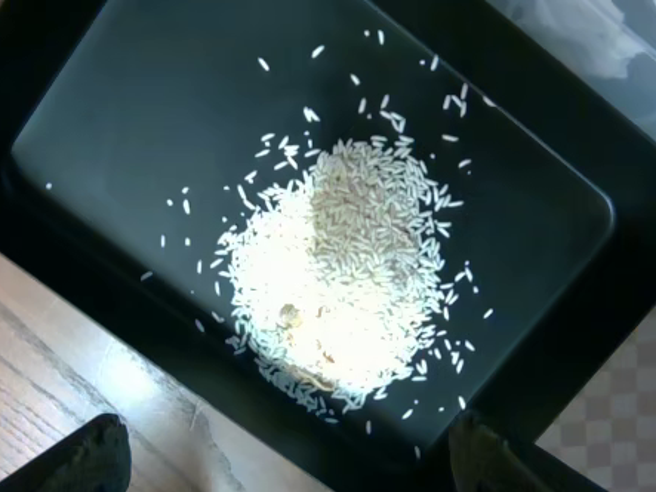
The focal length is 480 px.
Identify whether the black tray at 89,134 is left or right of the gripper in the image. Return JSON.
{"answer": "left"}

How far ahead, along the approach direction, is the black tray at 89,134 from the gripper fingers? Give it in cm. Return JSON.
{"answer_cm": 15.4}

